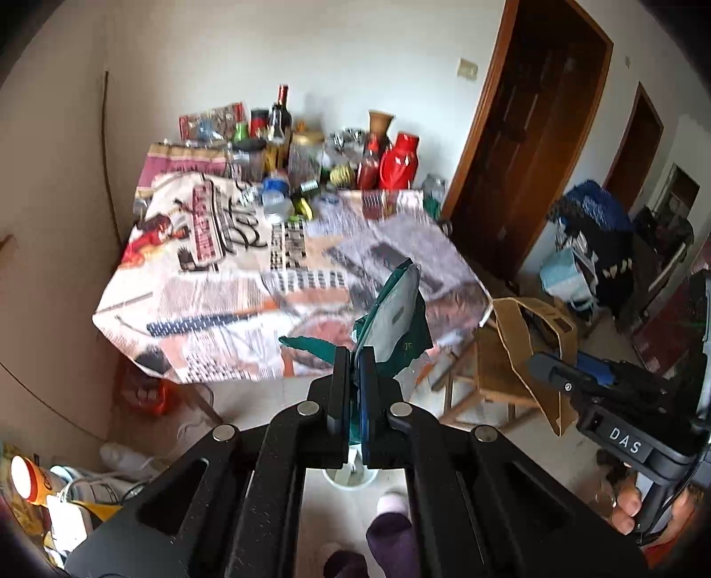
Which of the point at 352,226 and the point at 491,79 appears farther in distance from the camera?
the point at 491,79

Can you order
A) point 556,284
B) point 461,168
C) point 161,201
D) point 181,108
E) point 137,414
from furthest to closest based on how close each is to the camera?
point 556,284 → point 461,168 → point 137,414 → point 181,108 → point 161,201

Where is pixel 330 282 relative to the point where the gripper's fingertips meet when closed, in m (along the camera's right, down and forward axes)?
(-0.044, -0.043, 0.345)

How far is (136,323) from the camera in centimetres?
33.8

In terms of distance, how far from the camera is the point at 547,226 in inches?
57.07

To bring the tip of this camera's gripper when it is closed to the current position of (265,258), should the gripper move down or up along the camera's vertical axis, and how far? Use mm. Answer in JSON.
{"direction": "up", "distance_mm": 87}

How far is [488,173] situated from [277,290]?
1.920m

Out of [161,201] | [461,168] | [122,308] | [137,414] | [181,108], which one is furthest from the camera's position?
[461,168]

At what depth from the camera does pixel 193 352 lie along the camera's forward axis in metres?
0.414

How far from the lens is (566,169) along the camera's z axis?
1176 millimetres

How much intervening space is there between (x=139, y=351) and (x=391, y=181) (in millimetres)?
734

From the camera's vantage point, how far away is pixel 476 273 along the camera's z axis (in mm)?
1045

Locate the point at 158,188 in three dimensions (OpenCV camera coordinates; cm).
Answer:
(-48.9, -24.4, 51.4)

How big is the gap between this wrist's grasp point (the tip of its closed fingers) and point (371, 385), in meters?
0.036

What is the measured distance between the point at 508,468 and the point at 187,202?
689mm

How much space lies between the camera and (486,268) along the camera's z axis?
200.0 centimetres

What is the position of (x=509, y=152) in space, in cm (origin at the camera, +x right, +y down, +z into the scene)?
(107.5, -93.9, 152.8)

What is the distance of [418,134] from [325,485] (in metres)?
1.384

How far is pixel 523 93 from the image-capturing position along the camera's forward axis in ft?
4.045

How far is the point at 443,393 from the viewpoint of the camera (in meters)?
1.132

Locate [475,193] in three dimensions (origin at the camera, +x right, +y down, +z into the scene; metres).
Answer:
(0.933, -0.730, 1.900)

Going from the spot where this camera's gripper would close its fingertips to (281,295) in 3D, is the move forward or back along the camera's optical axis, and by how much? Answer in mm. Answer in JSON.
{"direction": "forward", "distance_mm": 303}

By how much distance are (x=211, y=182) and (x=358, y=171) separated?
1.373ft

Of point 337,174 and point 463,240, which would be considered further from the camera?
point 463,240

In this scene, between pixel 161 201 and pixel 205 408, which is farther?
pixel 205 408

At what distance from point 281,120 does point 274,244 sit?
42.0 cm

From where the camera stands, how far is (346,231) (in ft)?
1.955
